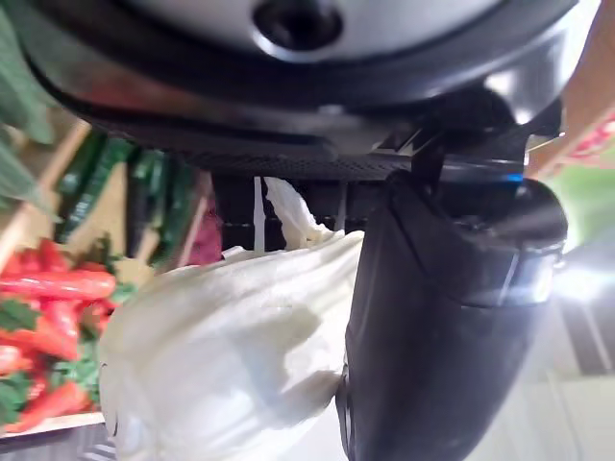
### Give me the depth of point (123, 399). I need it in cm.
The depth is 8.8 cm.

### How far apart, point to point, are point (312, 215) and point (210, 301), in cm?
It comes to 5.6 cm.

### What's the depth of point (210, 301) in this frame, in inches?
About 3.7 in from the camera.

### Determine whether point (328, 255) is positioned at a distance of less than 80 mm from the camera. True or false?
False.

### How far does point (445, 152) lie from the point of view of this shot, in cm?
Looks like 5.2 cm.

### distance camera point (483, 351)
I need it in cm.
The camera is 5.1 cm from point (483, 351).

